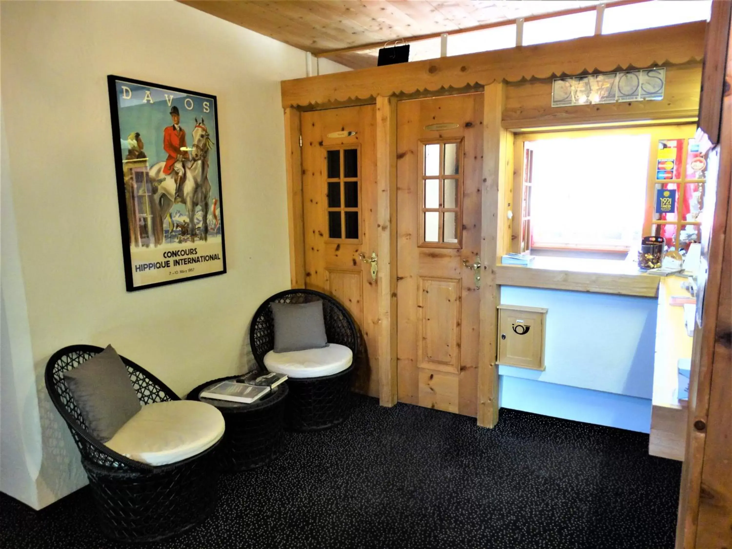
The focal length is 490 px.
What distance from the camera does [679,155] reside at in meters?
2.93

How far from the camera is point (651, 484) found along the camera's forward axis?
247cm

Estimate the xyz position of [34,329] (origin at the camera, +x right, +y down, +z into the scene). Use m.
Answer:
(-1.47, 0.24, 2.20)

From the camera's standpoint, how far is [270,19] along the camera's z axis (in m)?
3.02

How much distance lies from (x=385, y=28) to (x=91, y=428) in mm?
2795

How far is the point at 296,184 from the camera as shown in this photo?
3.63 meters

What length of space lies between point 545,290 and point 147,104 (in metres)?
2.47

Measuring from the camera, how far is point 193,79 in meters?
2.86

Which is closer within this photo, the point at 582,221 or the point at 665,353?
the point at 665,353

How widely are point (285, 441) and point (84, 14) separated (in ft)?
8.04

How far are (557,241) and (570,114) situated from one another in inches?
63.1

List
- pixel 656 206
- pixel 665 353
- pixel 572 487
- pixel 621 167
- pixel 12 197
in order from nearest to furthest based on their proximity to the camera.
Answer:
pixel 665 353 → pixel 12 197 → pixel 572 487 → pixel 656 206 → pixel 621 167

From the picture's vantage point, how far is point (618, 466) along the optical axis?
2646mm

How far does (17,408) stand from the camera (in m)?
2.24

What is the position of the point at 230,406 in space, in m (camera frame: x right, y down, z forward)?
(-0.71, 0.69, 2.58)

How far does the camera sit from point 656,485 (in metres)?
2.46

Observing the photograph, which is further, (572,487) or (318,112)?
(318,112)

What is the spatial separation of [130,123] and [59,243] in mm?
701

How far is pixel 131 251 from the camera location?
2.56m

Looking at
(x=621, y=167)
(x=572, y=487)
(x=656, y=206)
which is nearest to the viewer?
(x=572, y=487)

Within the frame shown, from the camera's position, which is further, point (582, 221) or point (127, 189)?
point (582, 221)

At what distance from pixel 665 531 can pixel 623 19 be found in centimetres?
309

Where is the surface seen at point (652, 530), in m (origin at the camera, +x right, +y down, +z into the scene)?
(1.23, 1.10, 2.13)
